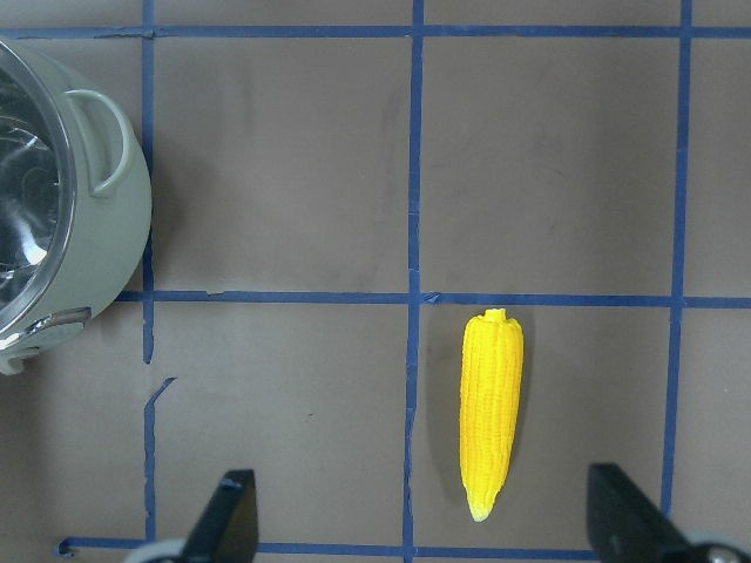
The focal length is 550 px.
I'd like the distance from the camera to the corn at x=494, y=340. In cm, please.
45.3 cm
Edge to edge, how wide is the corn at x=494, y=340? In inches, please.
1.8 in
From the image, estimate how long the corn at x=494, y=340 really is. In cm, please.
18.9 cm
